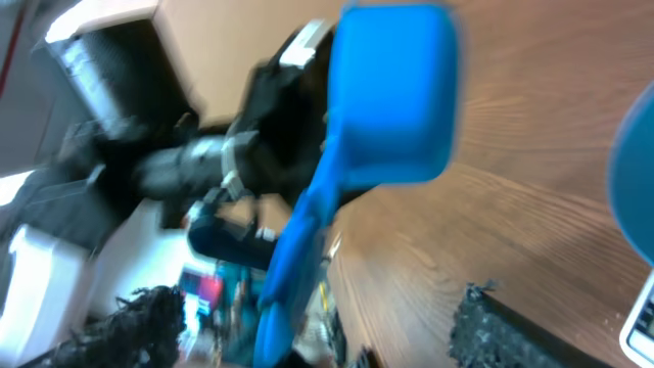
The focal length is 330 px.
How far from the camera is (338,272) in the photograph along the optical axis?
0.857 metres

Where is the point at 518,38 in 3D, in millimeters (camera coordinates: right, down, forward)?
(308, -228, 522)

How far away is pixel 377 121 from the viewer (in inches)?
5.19

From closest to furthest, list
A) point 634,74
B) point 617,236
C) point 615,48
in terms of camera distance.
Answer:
point 617,236
point 634,74
point 615,48

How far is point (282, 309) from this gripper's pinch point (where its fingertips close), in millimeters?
14

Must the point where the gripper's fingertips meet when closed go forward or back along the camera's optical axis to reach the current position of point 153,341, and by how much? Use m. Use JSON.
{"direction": "back", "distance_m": 0.019}

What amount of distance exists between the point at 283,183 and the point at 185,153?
7.1cm

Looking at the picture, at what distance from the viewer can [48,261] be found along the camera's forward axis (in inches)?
9.02

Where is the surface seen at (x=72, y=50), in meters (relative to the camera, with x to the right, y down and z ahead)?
(-0.131, -0.068, 0.171)

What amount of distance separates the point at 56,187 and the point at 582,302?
420 millimetres

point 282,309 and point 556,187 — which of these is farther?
point 556,187

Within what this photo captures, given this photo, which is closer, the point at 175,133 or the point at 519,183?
the point at 175,133

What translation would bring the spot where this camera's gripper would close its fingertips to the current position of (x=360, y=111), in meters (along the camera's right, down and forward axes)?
(0.014, -0.063, 0.038)

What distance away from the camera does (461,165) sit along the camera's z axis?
0.538m

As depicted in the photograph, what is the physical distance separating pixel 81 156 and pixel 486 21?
0.697 metres

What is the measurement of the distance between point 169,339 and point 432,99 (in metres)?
0.118

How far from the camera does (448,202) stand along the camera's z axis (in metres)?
0.532

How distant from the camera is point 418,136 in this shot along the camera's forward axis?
0.432 ft

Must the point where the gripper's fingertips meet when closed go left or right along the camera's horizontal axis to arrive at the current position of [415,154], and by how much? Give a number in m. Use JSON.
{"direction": "right", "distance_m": 0.037}

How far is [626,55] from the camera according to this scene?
0.342 metres

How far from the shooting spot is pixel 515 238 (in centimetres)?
38.6

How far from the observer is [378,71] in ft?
0.436

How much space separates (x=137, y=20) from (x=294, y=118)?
0.102 meters

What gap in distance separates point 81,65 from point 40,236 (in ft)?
0.398

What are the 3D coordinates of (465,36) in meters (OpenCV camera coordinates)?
(0.296, -0.306, 0.692)

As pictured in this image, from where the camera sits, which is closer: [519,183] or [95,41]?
[95,41]

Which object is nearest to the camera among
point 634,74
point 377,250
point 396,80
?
point 396,80
